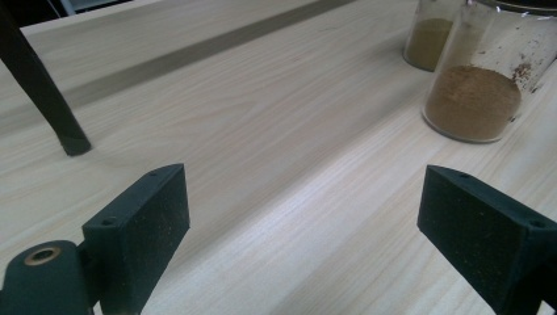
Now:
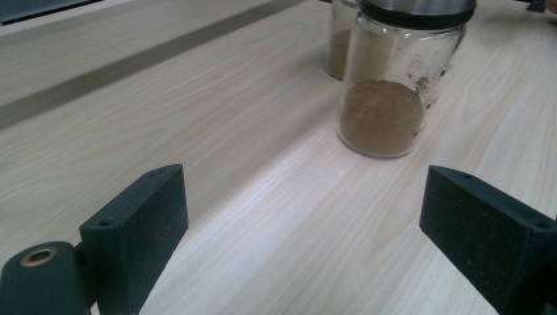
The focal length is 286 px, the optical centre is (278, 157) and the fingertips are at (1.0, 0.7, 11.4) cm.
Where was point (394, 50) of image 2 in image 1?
[495, 35]
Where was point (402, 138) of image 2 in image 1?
[498, 122]
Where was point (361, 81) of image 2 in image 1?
[452, 67]
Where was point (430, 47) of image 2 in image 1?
[537, 32]
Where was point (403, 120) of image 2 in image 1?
[501, 104]
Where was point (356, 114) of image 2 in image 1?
[450, 97]
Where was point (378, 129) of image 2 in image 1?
[474, 111]
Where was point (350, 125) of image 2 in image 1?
[440, 107]
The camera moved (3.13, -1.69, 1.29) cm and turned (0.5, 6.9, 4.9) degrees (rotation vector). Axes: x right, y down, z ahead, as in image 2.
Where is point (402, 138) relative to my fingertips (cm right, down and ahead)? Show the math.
Same point in image 1: (498, 122)
Lens distortion: small
With the camera's turn undone = (498, 122) rotated by (-0.5, -6.9, -4.9) degrees = (444, 111)
Shift in x = 444 - 402 = 42 px
Pixels from centre = 444 - 278 = 166 px
Depth = (focal length * move right - pixels from centre * move ahead) / shift = (286 * 3.13 - 166 * 1.29) / 42 = (895.18 - 214.14) / 42 = 681.04 / 42 = 16.2 cm
Right of the camera = (x - centre x) * depth / focal length = (402 - 278) * 16.2 / 286 = 7.0 cm
Down from the camera = (y - centre y) * depth / focal length = (138 - 157) * 16.2 / 286 = -1.1 cm
Offset = (right, down, depth) - fingertips = (7.0, -1.1, 16.2) - (1.0, 0.7, 11.4) = (6.0, -1.8, 4.8) cm
Between the fingers? no
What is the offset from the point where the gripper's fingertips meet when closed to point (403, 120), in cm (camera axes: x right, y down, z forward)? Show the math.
Same point in image 1: (501, 104)
Lens distortion: small
With the camera's turn undone = (501, 104) rotated by (-0.5, -6.9, -4.9) degrees = (445, 95)
Shift in x = 445 - 403 = 42 px
Pixels from centre = 445 - 278 = 167 px
Depth = (focal length * move right - pixels from centre * move ahead) / shift = (286 * 3.13 - 167 * 1.29) / 42 = (895.18 - 215.43) / 42 = 679.75 / 42 = 16.2 cm
Right of the camera = (x - centre x) * depth / focal length = (403 - 278) * 16.2 / 286 = 7.1 cm
Down from the camera = (y - centre y) * depth / focal length = (120 - 157) * 16.2 / 286 = -2.1 cm
Offset = (right, down, depth) - fingertips = (7.1, -2.1, 16.2) - (1.0, 0.7, 11.4) = (6.1, -2.8, 4.8) cm
Between the fingers? no
